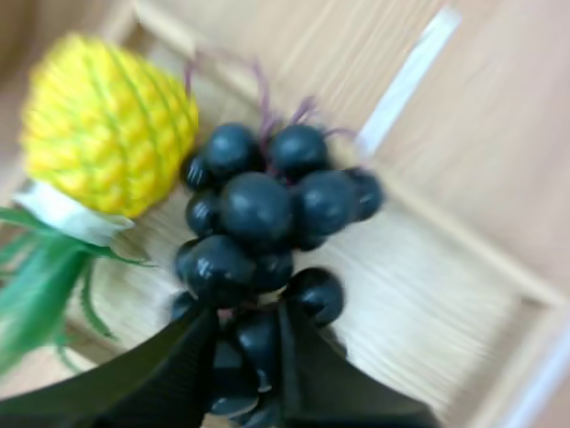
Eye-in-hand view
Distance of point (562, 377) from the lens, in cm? 20.3 cm
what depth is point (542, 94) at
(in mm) 193 mm
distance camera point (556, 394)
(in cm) 20.4 cm
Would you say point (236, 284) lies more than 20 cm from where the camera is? no
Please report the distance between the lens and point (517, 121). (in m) 0.193 m
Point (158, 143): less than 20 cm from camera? yes
